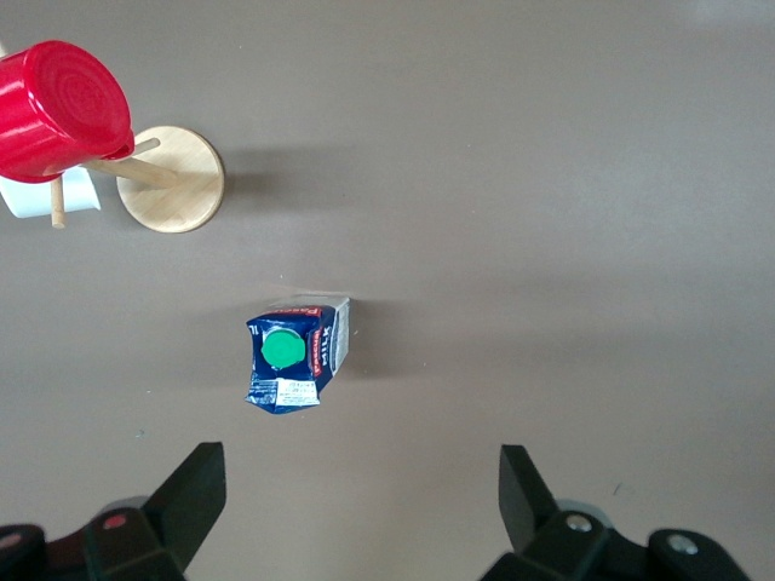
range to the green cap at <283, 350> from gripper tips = 9.4 in
